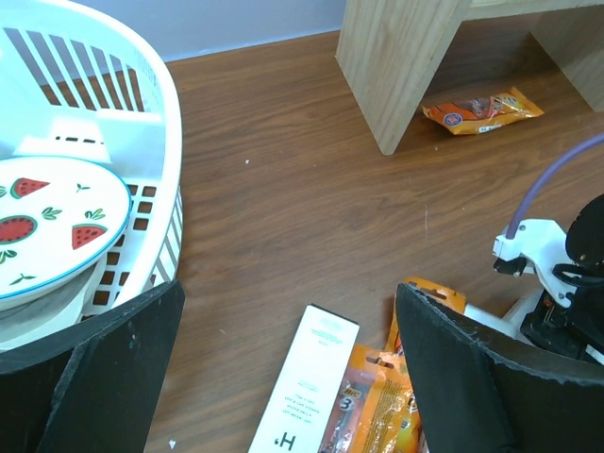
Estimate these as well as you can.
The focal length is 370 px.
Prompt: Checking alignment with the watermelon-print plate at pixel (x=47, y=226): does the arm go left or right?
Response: left

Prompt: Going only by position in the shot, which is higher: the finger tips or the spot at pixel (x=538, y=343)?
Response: the finger tips

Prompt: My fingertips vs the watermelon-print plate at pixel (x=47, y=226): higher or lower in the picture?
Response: lower

